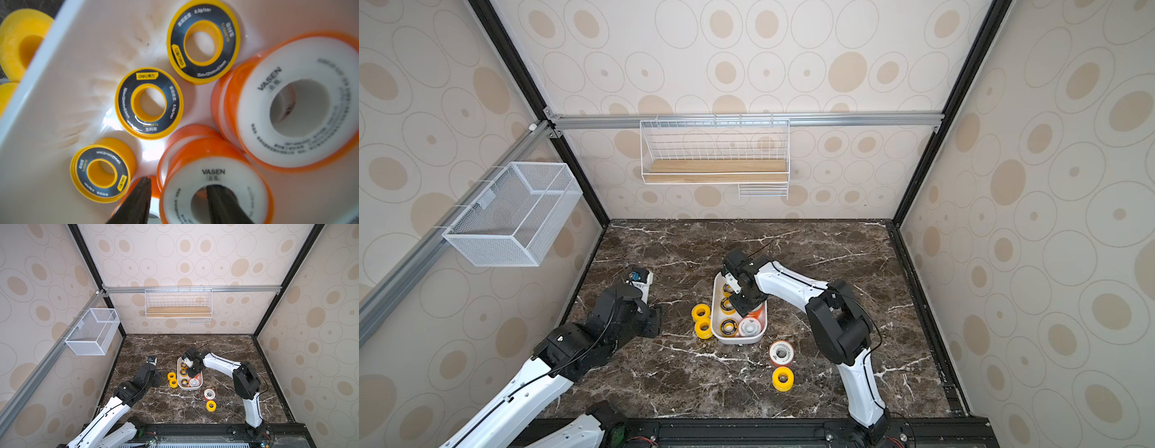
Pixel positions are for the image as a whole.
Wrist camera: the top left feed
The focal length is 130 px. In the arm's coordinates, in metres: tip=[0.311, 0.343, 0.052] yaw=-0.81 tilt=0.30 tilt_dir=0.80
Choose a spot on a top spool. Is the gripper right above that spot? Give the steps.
Top spool: at (223, 168)
Where the gripper would land: (179, 183)
Gap right in the picture ~ 0.026 m
Gap up in the picture ~ 0.021 m
Picture right, in the arm's axes = (cos(yaw), sin(yaw)) = (cos(-0.81), sin(-0.81)) = (0.689, -0.724)
Picture up, in the arm's axes = (-sin(yaw), cos(yaw)) = (0.724, 0.689)
Move = gap right * picture right + gap up * picture up = 0.026 * (0.689, -0.724) + 0.021 * (0.724, 0.689) = (0.033, -0.004) m
Target = tip + move = (0.311, 0.343) + (0.033, -0.004) = (0.344, 0.339) m
Distance to move = sqrt(0.033**2 + (-0.004)**2) = 0.033 m
Lined up (within 0.02 m)? 0.033 >= 0.02, so no
